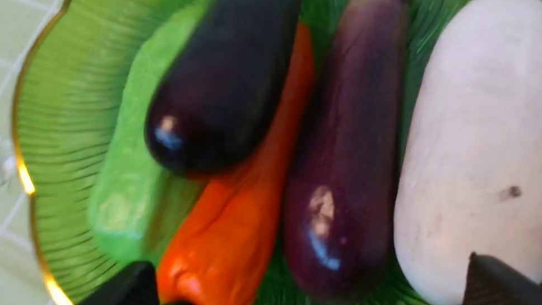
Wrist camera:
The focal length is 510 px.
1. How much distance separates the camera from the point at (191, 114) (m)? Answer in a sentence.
The camera is separated from the point at (191, 114) by 0.16m.
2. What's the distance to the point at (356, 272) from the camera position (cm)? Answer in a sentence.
The depth of the point at (356, 272) is 16cm.
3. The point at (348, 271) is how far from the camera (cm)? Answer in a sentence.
From the viewpoint of this photo, the point at (348, 271) is 16cm away.
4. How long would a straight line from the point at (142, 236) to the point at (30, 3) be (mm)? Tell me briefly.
Straight-line distance, the point at (142, 236) to the point at (30, 3): 201mm.
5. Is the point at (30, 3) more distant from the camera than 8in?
Yes
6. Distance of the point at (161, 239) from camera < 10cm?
No
